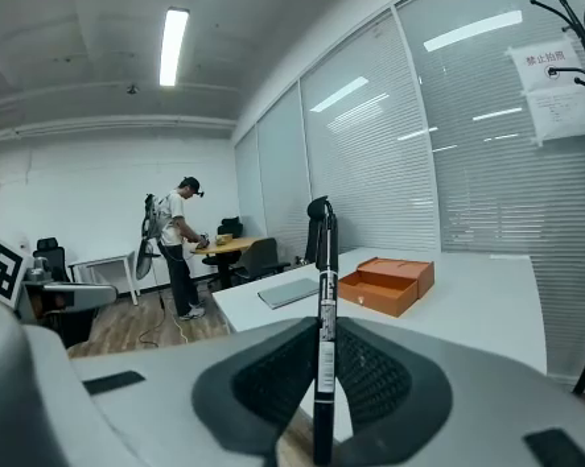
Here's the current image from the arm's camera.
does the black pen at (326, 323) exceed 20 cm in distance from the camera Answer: nope
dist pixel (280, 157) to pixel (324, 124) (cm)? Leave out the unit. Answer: 77.2
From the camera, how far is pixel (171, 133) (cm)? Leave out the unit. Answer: 314.5
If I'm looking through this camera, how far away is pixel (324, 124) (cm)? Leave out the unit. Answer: 150.3
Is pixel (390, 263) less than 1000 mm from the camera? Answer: yep
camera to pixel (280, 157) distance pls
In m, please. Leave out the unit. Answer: 2.165
